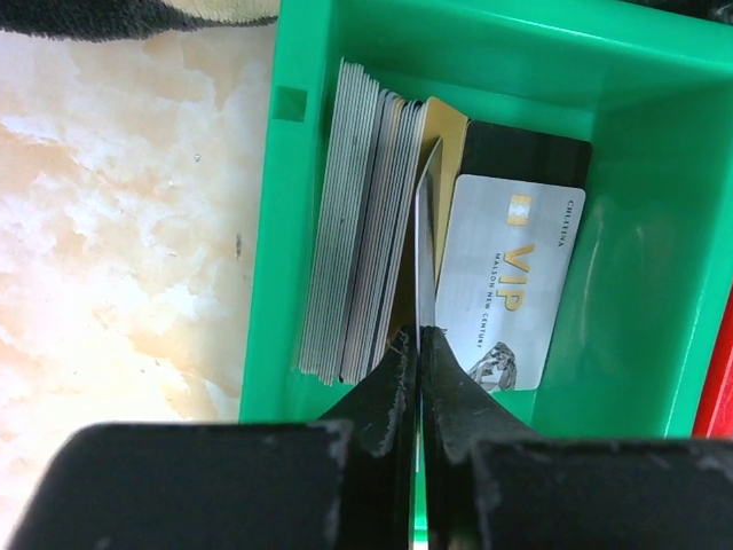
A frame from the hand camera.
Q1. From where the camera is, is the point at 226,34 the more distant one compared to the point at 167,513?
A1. yes

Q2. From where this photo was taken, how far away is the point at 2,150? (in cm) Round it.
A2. 18

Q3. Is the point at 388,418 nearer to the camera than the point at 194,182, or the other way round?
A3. point at 388,418

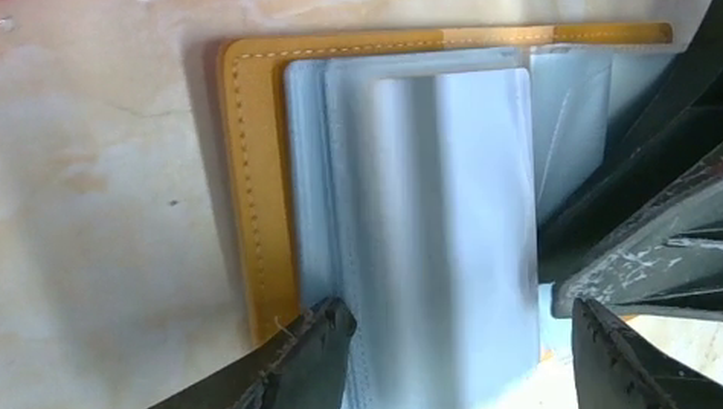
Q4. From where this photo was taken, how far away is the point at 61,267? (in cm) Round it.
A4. 13

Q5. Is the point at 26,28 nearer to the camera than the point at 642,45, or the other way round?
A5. point at 26,28

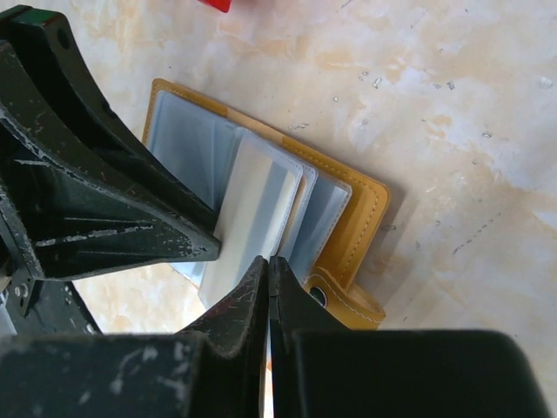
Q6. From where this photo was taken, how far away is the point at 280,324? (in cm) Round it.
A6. 8

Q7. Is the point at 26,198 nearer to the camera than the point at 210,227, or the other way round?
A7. point at 26,198

